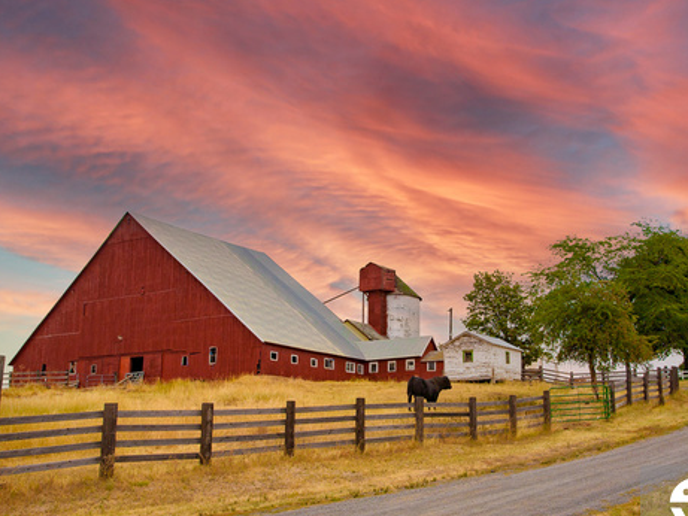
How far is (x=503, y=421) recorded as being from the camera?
81.2 ft

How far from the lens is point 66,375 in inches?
2069

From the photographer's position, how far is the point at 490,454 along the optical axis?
794 inches

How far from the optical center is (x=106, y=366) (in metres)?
51.0

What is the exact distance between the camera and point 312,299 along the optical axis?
6524 cm

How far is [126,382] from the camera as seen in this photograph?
47.4m

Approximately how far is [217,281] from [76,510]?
37.6m

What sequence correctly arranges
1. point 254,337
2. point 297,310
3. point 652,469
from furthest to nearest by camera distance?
1. point 297,310
2. point 254,337
3. point 652,469

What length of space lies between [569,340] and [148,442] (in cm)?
2764

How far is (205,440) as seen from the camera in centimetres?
1735

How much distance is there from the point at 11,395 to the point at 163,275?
16.4m

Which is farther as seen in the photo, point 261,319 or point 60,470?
point 261,319

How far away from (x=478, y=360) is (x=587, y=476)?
42.8m

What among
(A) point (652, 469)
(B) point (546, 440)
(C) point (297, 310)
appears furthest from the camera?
(C) point (297, 310)

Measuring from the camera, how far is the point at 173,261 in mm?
49924

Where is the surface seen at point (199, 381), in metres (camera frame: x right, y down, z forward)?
(-9.58, 8.27, 44.82)

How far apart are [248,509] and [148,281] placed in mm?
40136

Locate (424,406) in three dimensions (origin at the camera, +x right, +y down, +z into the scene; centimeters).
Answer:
(280, 517, 2257)

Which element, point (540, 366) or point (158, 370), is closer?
point (158, 370)

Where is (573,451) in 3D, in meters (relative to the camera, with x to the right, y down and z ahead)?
(7.27, 6.13, 20.11)

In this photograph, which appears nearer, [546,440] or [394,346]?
[546,440]

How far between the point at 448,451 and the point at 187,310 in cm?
3172

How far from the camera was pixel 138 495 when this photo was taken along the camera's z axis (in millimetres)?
14319
